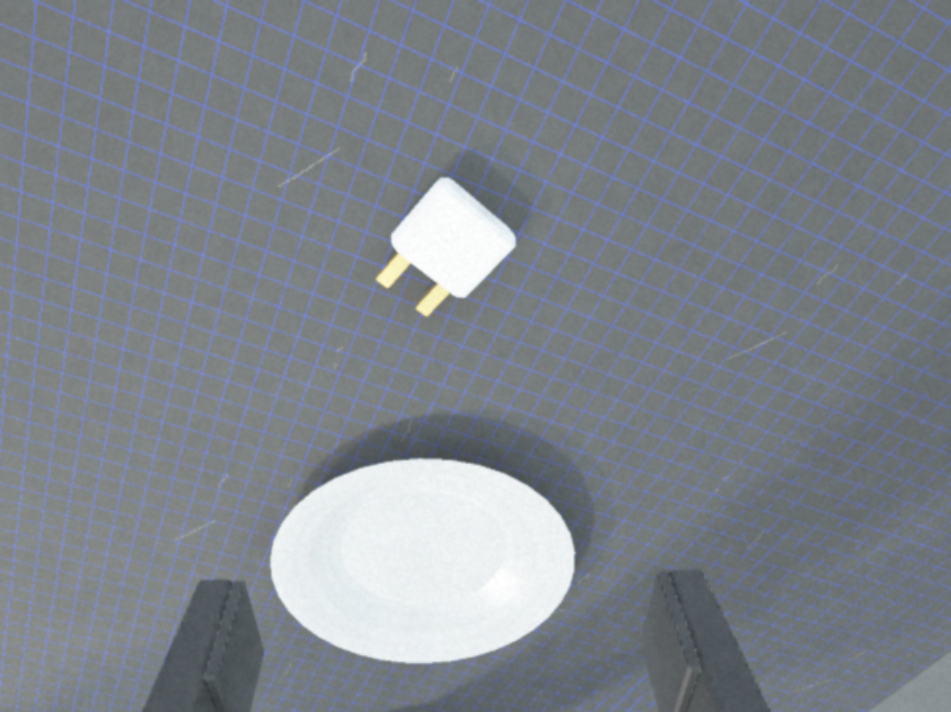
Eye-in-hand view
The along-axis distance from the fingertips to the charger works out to 18.0cm.
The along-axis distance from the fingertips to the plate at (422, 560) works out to 19.1cm.
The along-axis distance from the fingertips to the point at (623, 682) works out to 19.8cm.
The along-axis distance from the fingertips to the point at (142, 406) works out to 19.3cm.
